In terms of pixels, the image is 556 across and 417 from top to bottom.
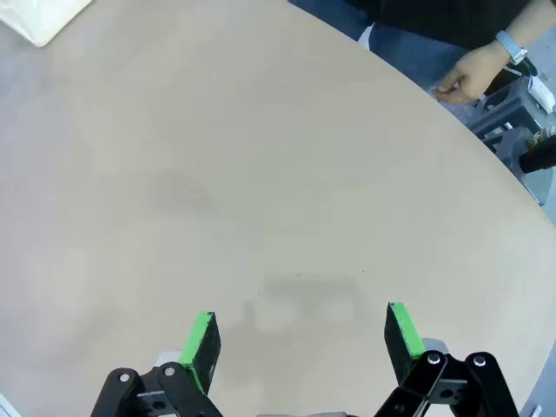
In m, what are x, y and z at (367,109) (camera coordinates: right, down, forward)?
(0.097, -0.108, 0.290)

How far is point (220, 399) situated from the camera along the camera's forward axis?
9.75 inches

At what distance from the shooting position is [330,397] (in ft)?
0.81

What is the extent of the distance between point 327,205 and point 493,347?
23.5 centimetres

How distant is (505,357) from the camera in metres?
0.25

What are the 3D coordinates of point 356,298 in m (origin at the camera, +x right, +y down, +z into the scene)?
(0.076, 0.070, 0.261)

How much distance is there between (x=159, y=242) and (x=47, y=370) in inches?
7.93

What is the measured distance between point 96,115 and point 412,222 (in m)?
0.34

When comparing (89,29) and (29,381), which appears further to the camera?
(89,29)

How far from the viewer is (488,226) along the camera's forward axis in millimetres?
270

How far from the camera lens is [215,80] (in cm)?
29.7

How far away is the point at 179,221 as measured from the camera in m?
0.28

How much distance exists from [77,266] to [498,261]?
426 mm

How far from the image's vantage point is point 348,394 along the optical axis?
24.6 centimetres

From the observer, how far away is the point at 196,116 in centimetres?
29.1

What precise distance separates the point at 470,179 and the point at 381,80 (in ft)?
0.46

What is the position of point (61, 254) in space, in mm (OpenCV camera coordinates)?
(-211, 38, 272)

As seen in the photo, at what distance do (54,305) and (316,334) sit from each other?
26.2 cm

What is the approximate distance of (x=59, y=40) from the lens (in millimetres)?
320
